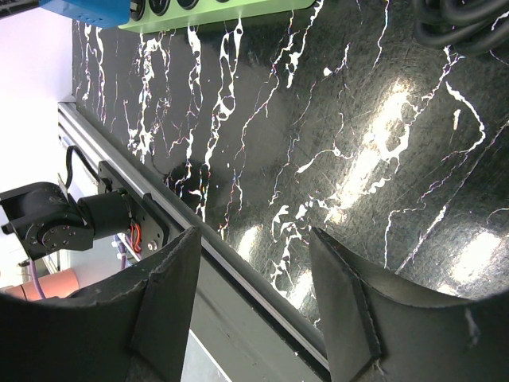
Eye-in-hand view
Does the extended centerline of the gripper come within 3 centimetres of the green power strip?
A: Yes
B: No
-> B
Moving forward 30 centimetres along where it's aimed, does the hand stay short of the green power strip?
A: Yes
B: No
-> B
